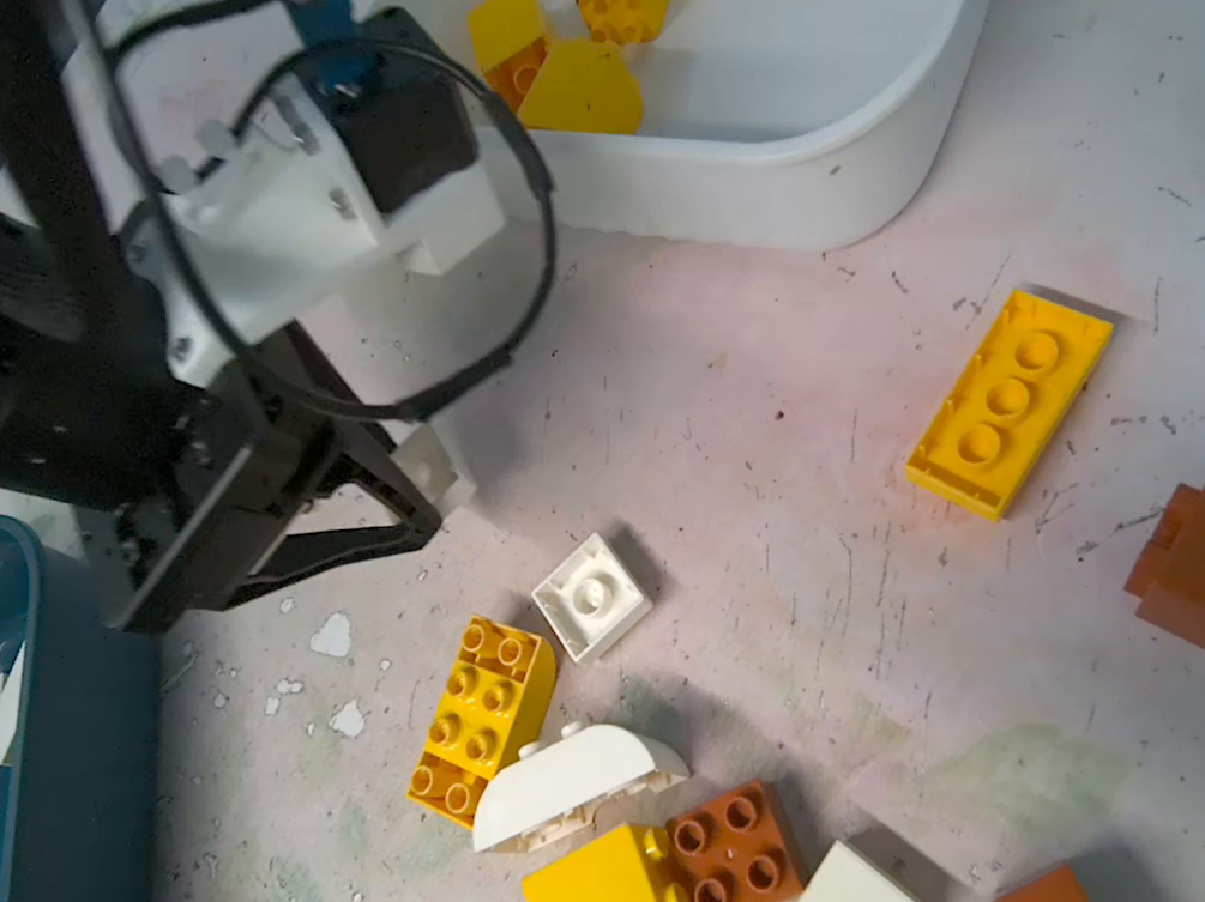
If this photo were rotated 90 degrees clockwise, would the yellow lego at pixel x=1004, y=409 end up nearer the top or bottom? bottom
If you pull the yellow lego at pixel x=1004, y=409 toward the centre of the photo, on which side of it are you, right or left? left
